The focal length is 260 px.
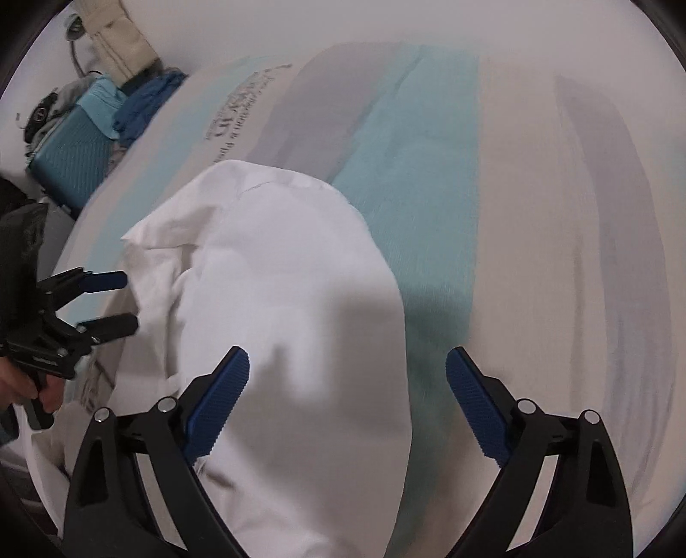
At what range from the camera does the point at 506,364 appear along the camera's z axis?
0.484 feet

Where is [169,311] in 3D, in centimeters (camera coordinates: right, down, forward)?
(-16.5, 2.8, 20.0)

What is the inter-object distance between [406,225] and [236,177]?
0.143 metres

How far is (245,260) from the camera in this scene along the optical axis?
160 millimetres

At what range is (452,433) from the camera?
0.135 metres

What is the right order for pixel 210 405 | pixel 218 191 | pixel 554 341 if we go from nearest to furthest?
1. pixel 210 405
2. pixel 554 341
3. pixel 218 191

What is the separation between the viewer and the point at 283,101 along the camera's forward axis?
0.315 m

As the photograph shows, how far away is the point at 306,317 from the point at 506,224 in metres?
0.181

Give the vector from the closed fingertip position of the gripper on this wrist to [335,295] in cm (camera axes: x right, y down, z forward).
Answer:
(-0.8, -2.8, 1.7)

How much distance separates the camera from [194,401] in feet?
0.217

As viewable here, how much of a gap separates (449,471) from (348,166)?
0.270 metres

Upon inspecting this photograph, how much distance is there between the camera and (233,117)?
0.330 m

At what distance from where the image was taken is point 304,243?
0.156 metres

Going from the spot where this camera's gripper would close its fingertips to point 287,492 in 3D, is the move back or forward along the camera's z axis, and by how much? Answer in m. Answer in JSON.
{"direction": "back", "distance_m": 0.024}

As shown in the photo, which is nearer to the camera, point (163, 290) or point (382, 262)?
point (382, 262)

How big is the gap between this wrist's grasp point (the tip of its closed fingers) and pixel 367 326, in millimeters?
20

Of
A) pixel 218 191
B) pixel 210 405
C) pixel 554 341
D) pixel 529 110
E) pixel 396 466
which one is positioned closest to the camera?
pixel 210 405

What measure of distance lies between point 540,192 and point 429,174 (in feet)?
0.389

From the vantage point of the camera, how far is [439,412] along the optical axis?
143 millimetres

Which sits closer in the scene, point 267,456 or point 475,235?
point 267,456

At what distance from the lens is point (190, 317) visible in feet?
0.533

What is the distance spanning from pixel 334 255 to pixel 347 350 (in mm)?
55

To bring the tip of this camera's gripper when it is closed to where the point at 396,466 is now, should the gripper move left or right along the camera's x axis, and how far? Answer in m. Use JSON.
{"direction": "right", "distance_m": 0.025}

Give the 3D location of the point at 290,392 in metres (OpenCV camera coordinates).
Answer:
(-0.030, 0.060, 0.128)

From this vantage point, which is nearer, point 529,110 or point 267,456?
point 267,456

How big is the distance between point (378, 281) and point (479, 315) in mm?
79

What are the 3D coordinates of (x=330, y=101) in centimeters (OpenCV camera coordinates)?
(-2.3, -24.3, 29.5)
